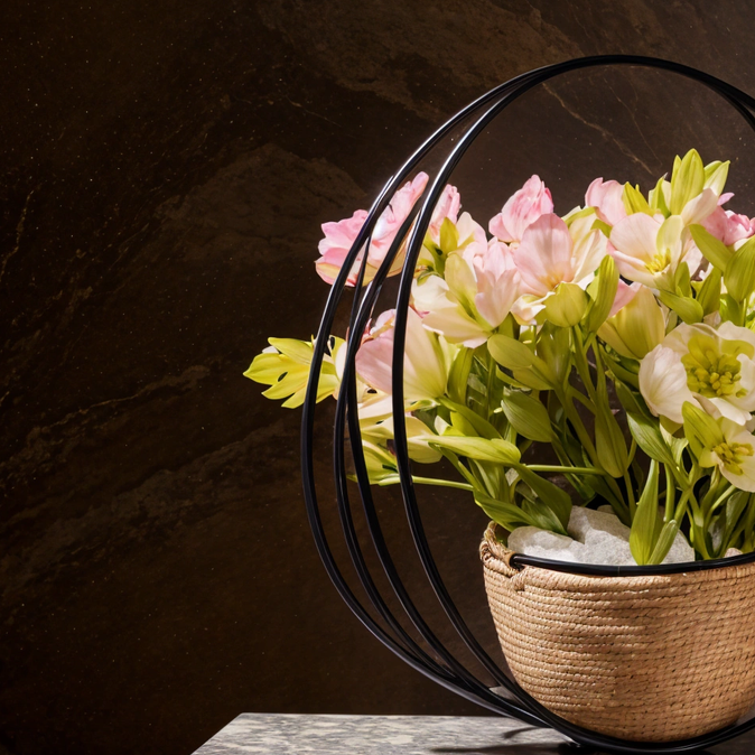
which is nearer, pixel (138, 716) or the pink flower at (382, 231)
the pink flower at (382, 231)

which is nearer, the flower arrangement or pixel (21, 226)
the flower arrangement

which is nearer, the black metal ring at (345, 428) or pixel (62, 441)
the black metal ring at (345, 428)

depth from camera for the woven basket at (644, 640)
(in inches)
41.6 inches

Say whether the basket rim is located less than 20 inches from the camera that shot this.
no

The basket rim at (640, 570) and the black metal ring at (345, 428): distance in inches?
6.4 inches

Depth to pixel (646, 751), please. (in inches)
42.7 inches

